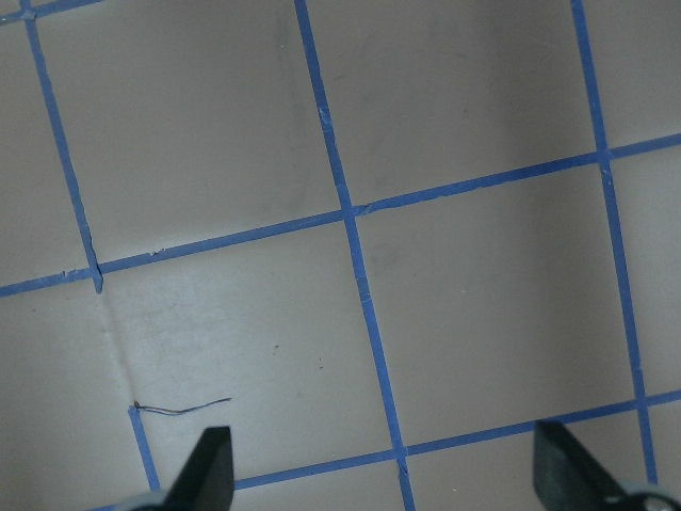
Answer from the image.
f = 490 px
**Pixel x=109, y=418 closer than 40 inches to the lens?**
yes

**Under 30 inches from the camera, pixel x=540, y=304?**
yes

**Could you work out the distance between pixel x=160, y=454 and pixel x=600, y=60? [inches] Use a full sentence.**
The real-world distance between pixel x=160, y=454 and pixel x=600, y=60 is approximately 22.0 inches.

**Guess how far pixel x=230, y=355 is from the lens. [inches] Use a full sentence.**
Pixel x=230, y=355 lies at roughly 18.9 inches from the camera.

**How far from the camera would you say pixel x=46, y=138 is? [inches] Use a full sentence.**
The camera is separated from pixel x=46, y=138 by 18.1 inches.

